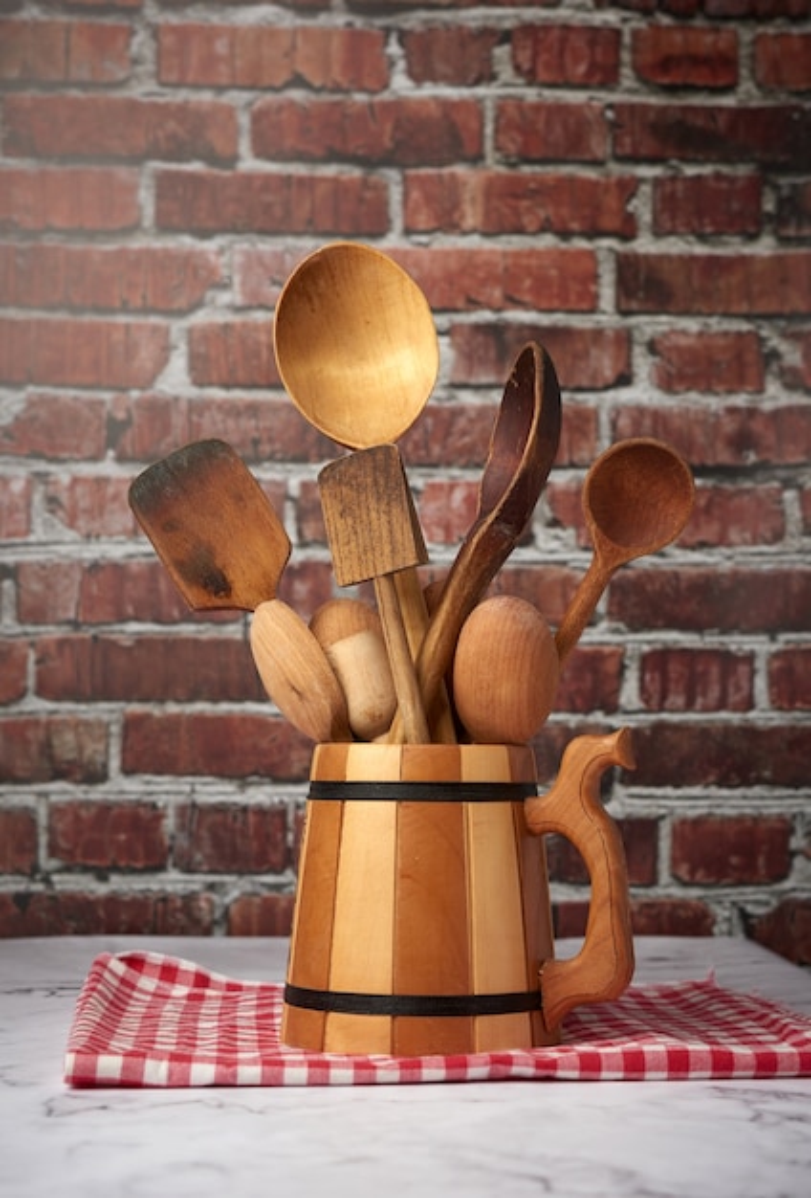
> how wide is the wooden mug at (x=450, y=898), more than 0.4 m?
no
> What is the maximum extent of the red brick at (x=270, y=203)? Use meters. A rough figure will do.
around 0.2 m
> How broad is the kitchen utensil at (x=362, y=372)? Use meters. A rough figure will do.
around 0.1 m
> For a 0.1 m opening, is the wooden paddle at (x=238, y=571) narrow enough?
yes
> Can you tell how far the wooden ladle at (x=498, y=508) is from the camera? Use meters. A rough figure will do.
around 1.2 m
